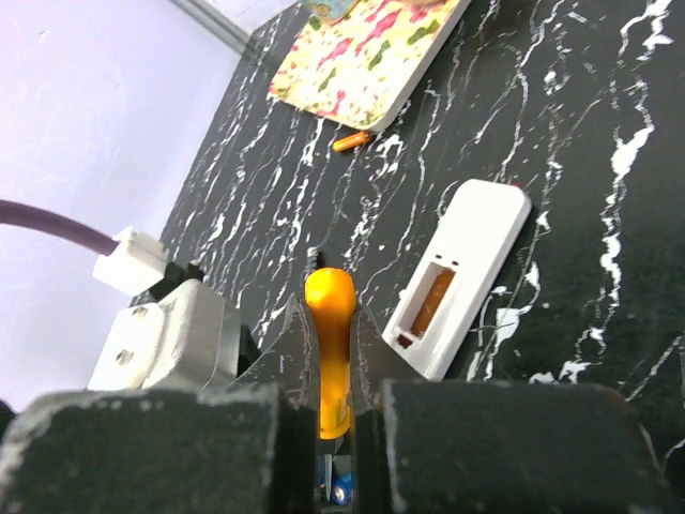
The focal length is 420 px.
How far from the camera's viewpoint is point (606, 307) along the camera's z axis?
0.653 feet

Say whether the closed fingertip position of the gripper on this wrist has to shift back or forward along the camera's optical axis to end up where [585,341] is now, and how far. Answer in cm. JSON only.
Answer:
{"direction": "forward", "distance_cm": 5.1}

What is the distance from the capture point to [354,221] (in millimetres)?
364

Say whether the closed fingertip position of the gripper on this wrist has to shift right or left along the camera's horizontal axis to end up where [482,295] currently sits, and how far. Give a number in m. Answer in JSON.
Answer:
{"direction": "right", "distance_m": 0.079}

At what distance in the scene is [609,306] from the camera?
0.651 feet

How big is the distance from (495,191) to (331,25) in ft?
1.33

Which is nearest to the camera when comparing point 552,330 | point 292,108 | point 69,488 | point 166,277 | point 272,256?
point 69,488

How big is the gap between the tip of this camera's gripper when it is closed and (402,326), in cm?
12.0

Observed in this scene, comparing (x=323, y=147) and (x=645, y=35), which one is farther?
(x=323, y=147)

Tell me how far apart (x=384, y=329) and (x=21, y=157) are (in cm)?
67.1

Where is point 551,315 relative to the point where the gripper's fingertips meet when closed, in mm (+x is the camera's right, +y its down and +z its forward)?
(108, 9, 67)

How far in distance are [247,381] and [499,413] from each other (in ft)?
0.20

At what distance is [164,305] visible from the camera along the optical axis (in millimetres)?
146

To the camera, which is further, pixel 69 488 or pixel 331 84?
pixel 331 84

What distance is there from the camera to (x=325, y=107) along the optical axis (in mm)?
471

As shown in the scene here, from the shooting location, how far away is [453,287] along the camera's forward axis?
24.1 centimetres

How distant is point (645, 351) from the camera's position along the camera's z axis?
0.18 m

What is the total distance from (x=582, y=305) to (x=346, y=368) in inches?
5.43

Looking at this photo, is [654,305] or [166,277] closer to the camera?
[166,277]

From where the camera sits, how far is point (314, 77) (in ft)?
1.72

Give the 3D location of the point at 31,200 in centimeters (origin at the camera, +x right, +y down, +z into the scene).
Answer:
(-50.0, -9.6, 65.8)

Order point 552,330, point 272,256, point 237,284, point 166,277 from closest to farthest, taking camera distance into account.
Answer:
point 166,277 → point 552,330 → point 272,256 → point 237,284

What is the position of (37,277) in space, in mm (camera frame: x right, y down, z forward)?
(-500, 26, 671)

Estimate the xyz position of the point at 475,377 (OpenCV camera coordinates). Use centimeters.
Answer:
(7.2, 6.5, 23.3)

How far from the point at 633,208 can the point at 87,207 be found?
76.9 cm

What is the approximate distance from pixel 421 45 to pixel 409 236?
19.5 cm

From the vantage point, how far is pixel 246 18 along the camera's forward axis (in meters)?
0.79
